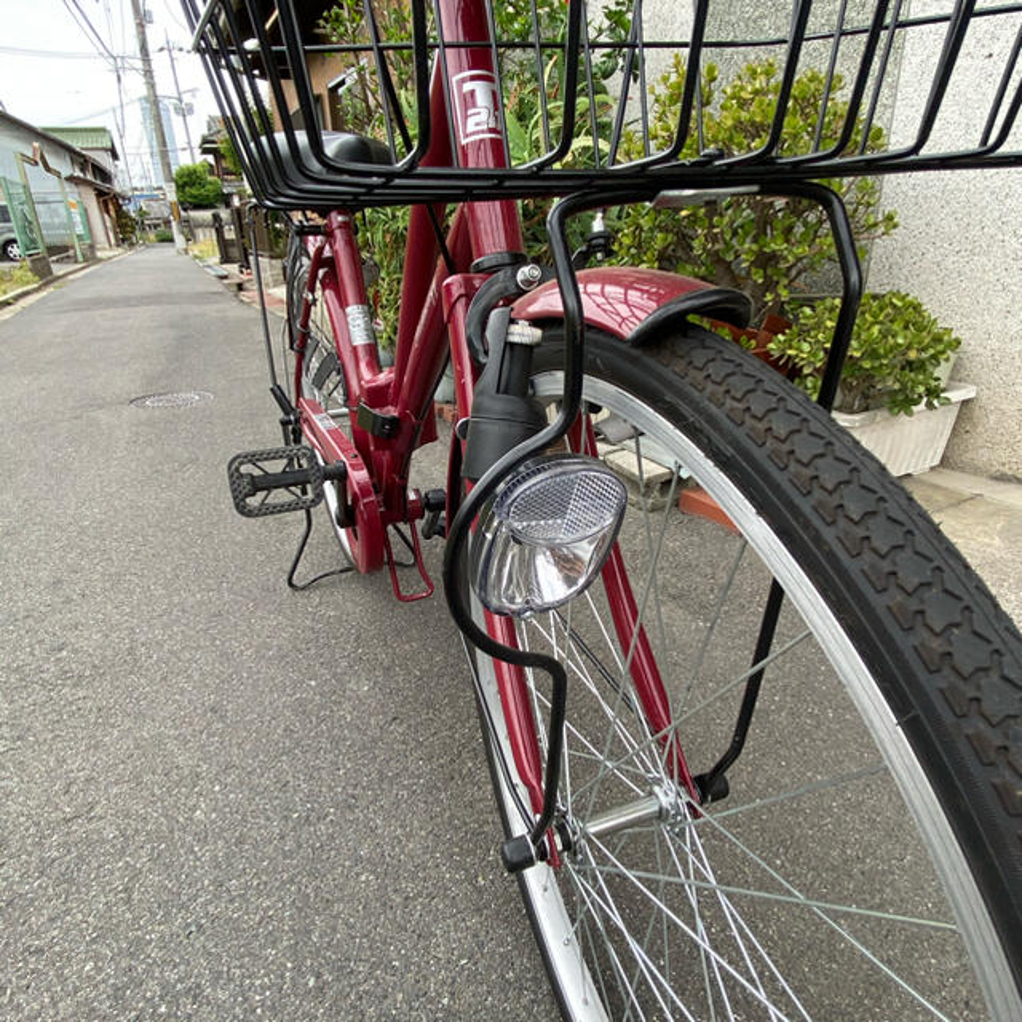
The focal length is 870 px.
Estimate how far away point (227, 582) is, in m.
1.505
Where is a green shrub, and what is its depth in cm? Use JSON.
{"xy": [748, 222], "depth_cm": 146.2}
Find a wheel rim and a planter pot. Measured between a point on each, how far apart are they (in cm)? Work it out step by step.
Wheel rim: at (320, 393), depth ~ 154.0 cm
Planter pot: at (909, 431), depth ~ 158.0 cm
Gap across the image ~ 106.7 cm
Depth gap = 158.0 - 154.0 = 4.0 cm
Total distance = sqrt(gap across the image**2 + depth gap**2) = sqrt(106.7**2 + 4.0**2) = 106.8 cm
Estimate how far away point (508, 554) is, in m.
0.690
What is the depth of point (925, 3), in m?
1.490
